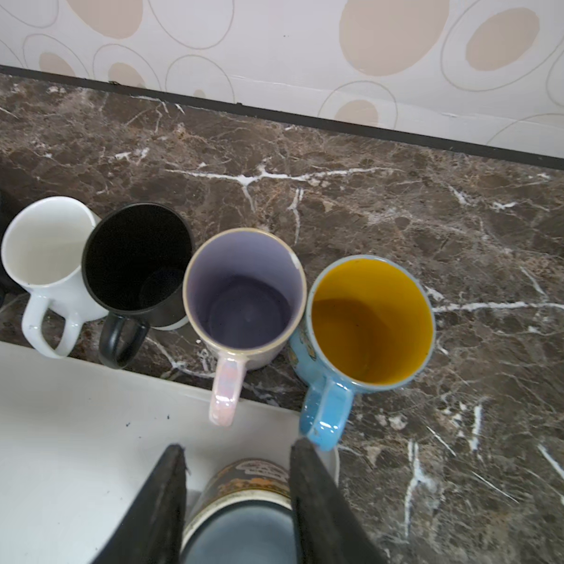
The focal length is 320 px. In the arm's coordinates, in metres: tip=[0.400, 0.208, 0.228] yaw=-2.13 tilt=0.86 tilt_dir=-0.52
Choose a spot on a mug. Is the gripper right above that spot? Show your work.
Mug: at (243, 492)
Going straight down, the gripper lands at: (246, 433)
Offset right in the image ~ -0.001 m
Offset up in the image ~ -0.025 m
Image right, in the arm's axes = (cos(yaw), sin(yaw)) = (cos(-2.13), sin(-2.13)) = (-0.531, -0.848)
Image up, in the arm's axes = (-sin(yaw), cos(yaw)) = (0.848, -0.531)
Move = offset right * image right + offset up * image up = -0.001 * (-0.531, -0.848) + (-0.025) * (0.848, -0.531) = (-0.021, 0.014) m
Target = tip + move = (0.400, 0.208) + (-0.021, 0.014) = (0.379, 0.222) m
Length of the move = sqrt((-0.021)**2 + 0.014**2) = 0.025 m
Lined up (within 0.02 m)? 0.025 >= 0.02, so no
